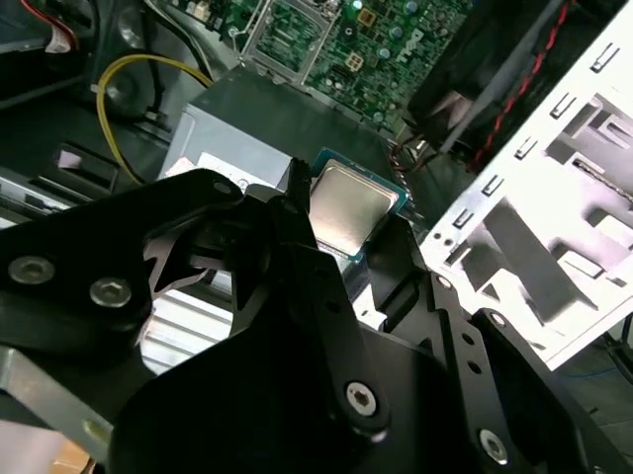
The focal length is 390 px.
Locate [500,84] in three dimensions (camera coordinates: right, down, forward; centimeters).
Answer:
(8.5, -6.8, 17.7)

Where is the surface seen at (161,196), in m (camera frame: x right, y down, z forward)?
(-0.037, -0.009, 0.095)

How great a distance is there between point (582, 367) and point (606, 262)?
1.717 meters

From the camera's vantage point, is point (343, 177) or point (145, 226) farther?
point (343, 177)

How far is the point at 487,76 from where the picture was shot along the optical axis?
200 mm

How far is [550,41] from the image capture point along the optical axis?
0.163 metres

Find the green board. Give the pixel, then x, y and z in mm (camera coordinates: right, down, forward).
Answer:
[396,40], at (62, -147, 297)

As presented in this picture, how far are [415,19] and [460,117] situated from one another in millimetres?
123

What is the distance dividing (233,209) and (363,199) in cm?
5.8

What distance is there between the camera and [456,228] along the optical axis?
0.203 metres

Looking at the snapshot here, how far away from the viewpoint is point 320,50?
301 millimetres

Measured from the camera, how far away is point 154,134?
351 mm

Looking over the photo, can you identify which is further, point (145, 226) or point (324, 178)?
point (324, 178)

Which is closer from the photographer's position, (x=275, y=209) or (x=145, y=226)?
(x=145, y=226)

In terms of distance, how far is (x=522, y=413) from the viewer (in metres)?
0.095

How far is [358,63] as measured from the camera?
11.79 inches

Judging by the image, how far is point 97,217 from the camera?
0.262ft

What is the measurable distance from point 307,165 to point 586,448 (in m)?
0.114
